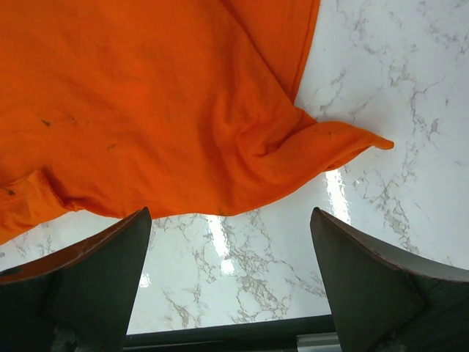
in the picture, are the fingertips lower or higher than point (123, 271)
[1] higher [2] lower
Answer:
[1]
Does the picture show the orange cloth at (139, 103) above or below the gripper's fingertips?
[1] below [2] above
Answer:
[2]
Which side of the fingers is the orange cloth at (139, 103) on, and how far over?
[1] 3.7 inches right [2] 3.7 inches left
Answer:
[2]
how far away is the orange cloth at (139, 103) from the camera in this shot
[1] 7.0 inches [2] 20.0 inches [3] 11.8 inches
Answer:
[3]
